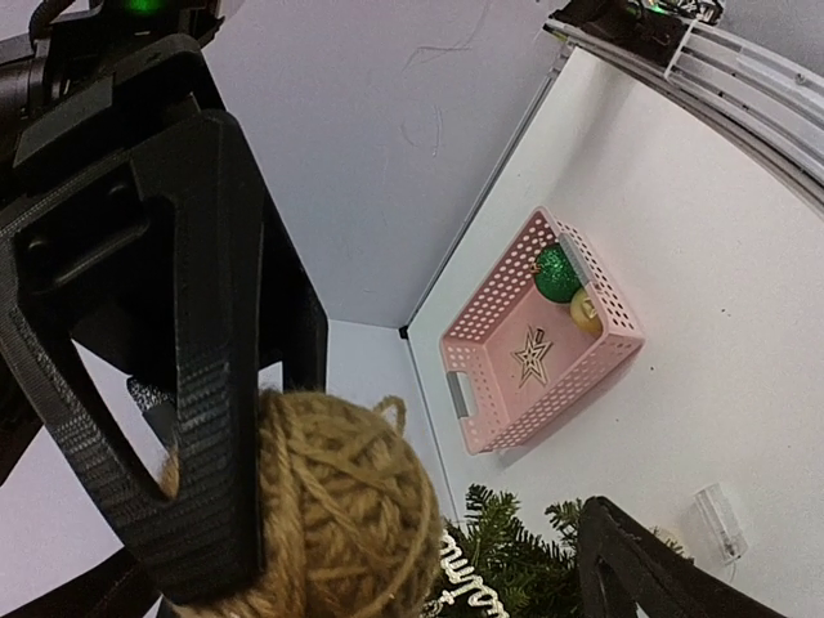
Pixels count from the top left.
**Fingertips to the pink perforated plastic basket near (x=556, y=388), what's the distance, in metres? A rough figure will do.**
The fingertips are 0.43 m from the pink perforated plastic basket near (x=556, y=388).

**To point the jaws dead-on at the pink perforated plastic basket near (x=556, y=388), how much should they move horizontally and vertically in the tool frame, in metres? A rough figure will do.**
The sideways and vertical offset from the gripper's axis to the pink perforated plastic basket near (x=556, y=388) is 0.18 m right and 0.21 m down.

